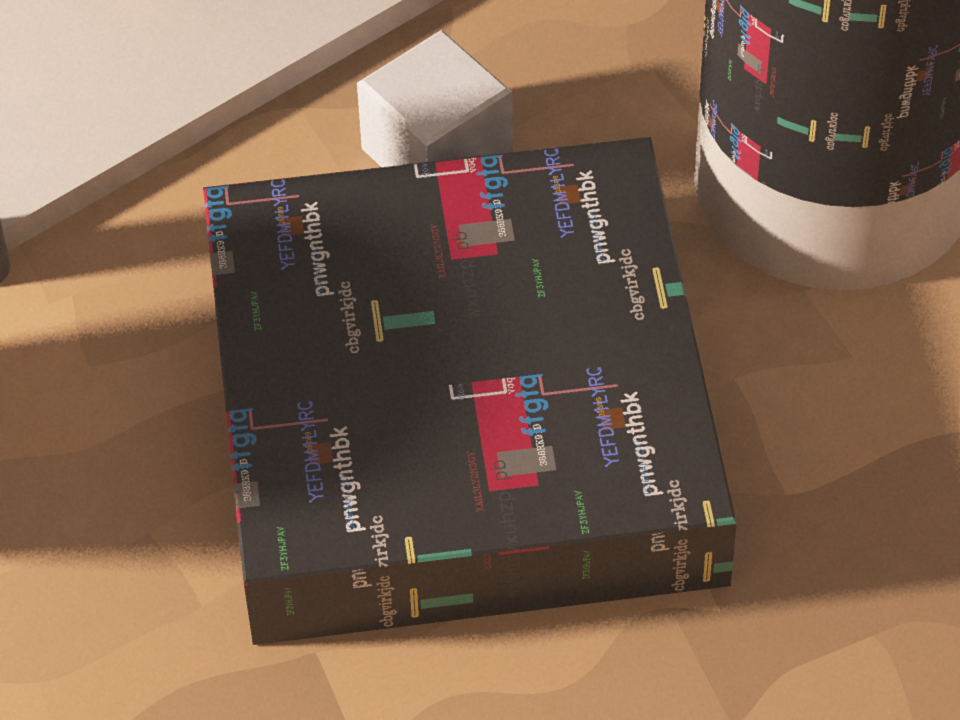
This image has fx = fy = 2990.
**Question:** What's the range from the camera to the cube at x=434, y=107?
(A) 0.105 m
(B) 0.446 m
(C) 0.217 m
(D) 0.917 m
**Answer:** D

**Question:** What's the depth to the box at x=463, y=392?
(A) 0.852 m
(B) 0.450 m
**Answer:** A

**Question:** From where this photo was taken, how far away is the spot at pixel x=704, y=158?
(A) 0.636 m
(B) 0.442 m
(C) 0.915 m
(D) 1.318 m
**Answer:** C

